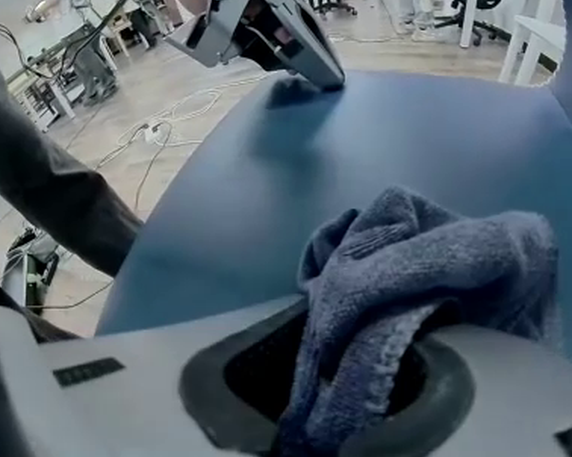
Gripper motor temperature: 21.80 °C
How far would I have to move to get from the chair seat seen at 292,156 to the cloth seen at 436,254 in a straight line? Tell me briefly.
12.8 centimeters or so.
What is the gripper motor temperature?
The gripper motor temperature is 21.80 °C.
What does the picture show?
A gripper camera view shows a bunched-up blue-grey cloth in front of a smooth blue surface, with another gripper-like device at the top and a room with furniture and cables behind.
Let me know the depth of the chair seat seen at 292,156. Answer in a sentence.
The camera is 17.0 centimeters from the chair seat seen at 292,156.
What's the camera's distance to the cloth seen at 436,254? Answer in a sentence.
That's 7.3 centimeters.
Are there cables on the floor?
Yes, there are cables lying on the floor.
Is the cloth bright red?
No, the cloth is blue-grey.
